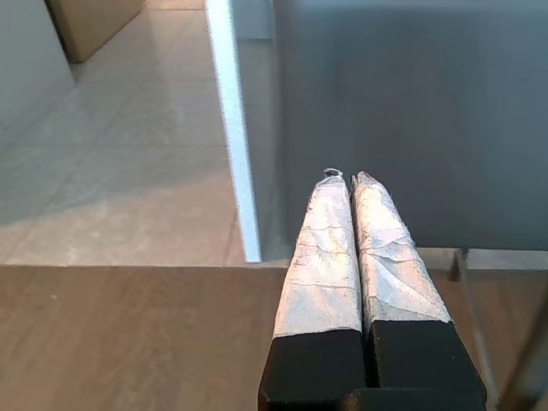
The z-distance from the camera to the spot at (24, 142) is 67.4 inches.
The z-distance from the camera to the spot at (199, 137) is 66.4 inches.
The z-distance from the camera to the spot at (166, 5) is 123.3 inches.
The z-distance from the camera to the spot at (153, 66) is 89.2 inches.
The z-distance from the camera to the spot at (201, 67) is 87.7 inches.
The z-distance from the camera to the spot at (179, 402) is 34.6 inches.
